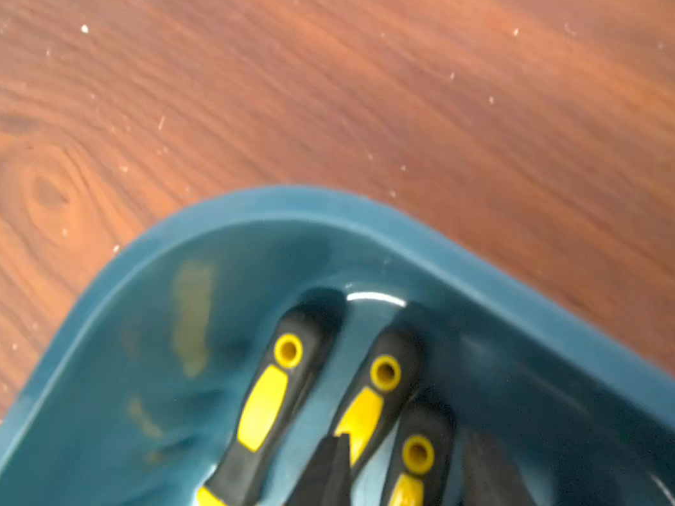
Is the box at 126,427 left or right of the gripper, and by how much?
left by 6.5 centimeters
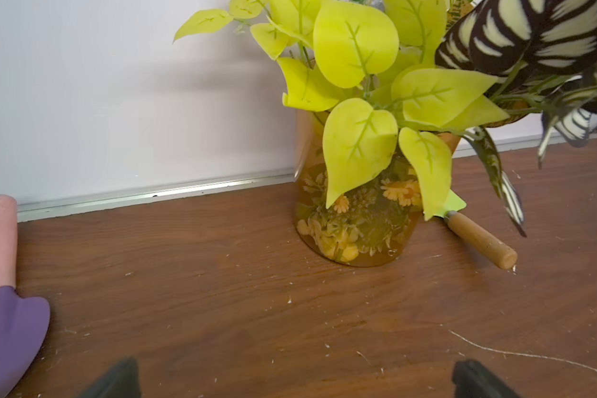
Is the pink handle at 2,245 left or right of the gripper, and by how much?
left by 28.9 centimeters
